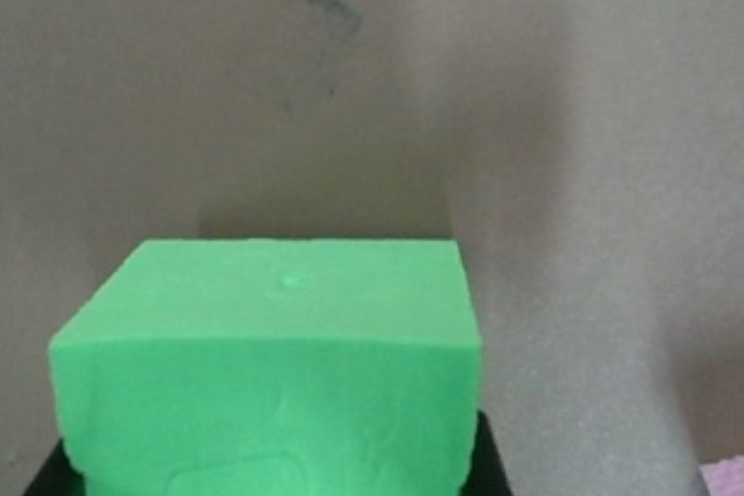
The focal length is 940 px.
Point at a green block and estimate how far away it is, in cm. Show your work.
Location: (266, 398)
Opposite edges: (85, 473), (465, 473)
Span in the image = 465 - 85 = 380 px
True span ≈ 5.2 cm
Distance = focal length × true span / span in the image = 940 × 5.2 / 380 = 12.9 cm
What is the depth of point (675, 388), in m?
0.185
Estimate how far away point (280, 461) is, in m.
0.127
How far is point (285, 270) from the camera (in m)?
0.159
